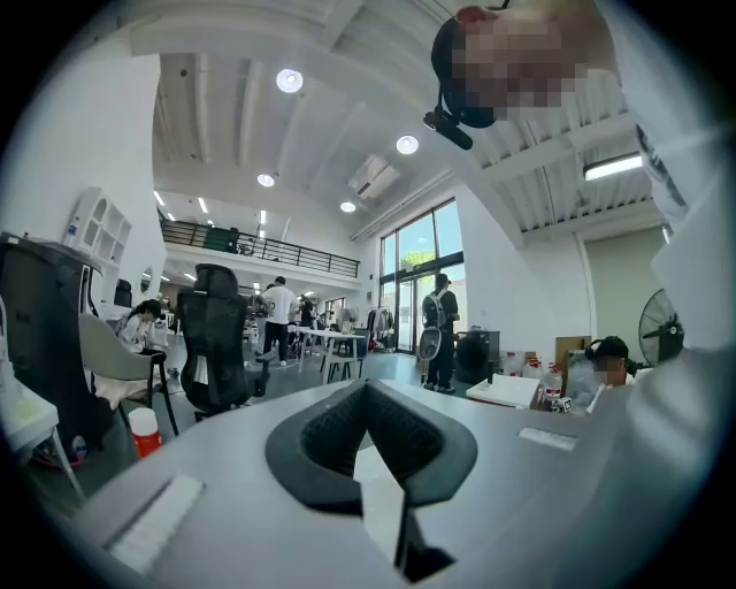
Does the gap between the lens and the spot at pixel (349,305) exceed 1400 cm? No.
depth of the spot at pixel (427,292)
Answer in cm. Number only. 471.1
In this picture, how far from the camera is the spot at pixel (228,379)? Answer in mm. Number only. 735
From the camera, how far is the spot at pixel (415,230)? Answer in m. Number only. 5.261
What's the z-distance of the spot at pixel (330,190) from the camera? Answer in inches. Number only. 221.3
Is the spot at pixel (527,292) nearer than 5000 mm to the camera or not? Yes.
